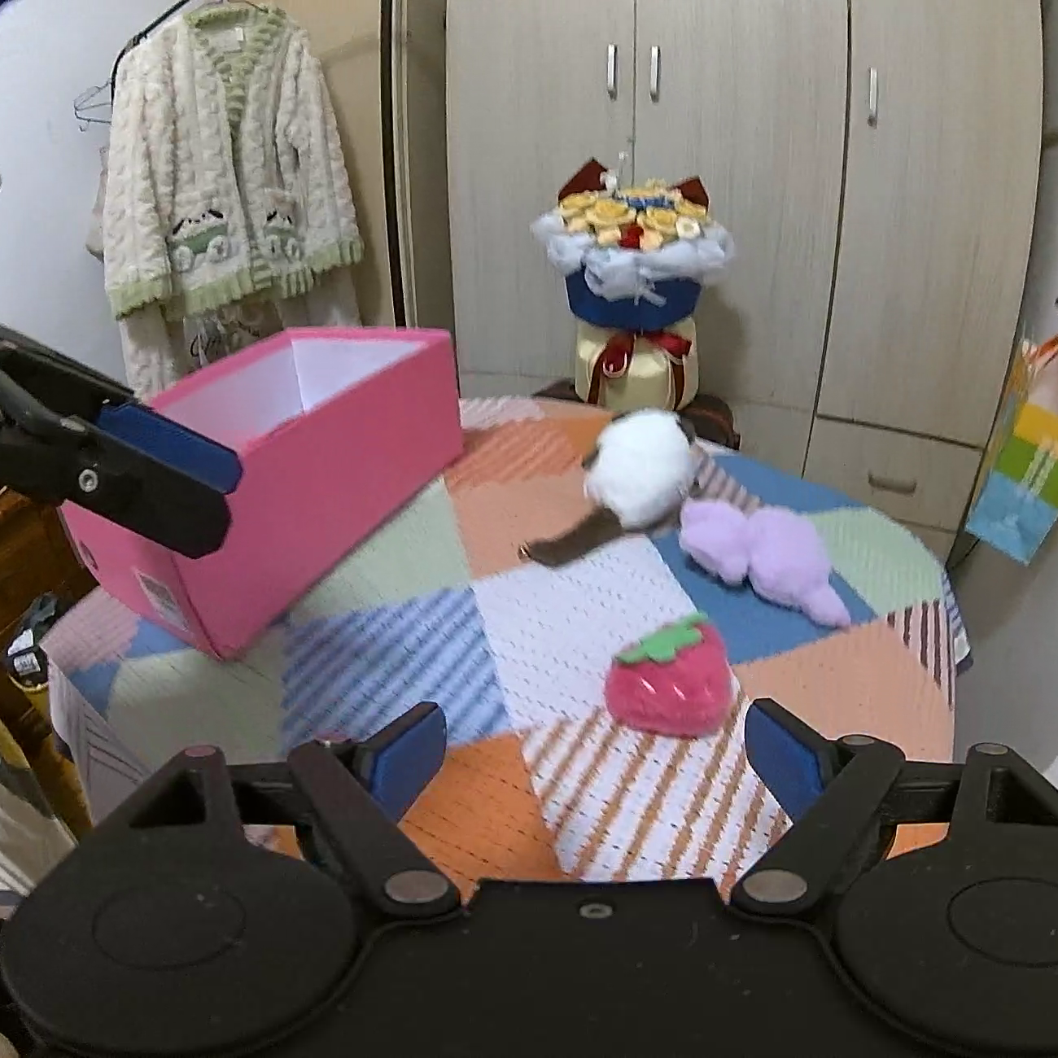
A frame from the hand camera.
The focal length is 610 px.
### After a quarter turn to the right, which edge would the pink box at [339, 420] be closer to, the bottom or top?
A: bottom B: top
B

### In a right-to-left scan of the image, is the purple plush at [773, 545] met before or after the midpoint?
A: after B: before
B

